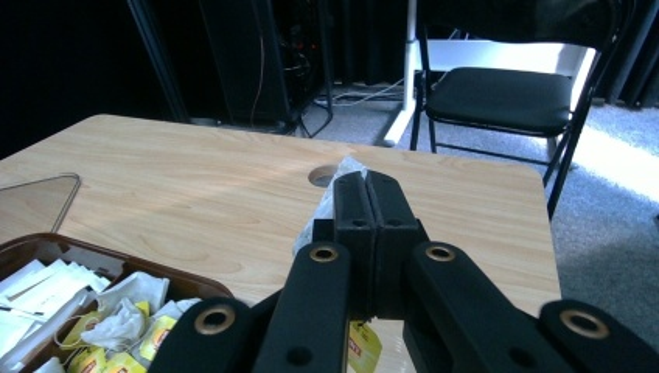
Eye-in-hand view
From the viewpoint of this photo, point [296, 56] is 184.4 cm away.
Comparing how far point [554, 173] and point [131, 316] are from the camera, the nearer is point [131, 316].
Measured from the camera, point [247, 165] is 47.7 cm away.
The distance from the camera to point [592, 297] is 89.2 cm.
